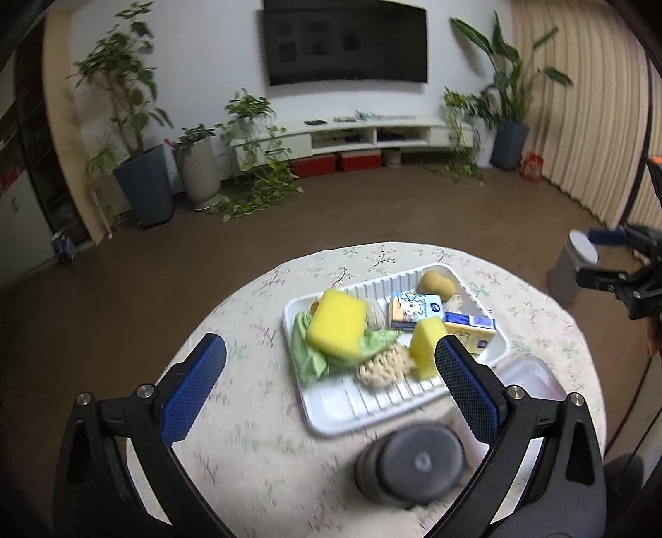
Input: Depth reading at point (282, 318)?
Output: 37 cm
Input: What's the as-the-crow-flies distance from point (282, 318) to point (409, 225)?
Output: 114 cm
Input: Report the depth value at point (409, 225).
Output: 135 cm
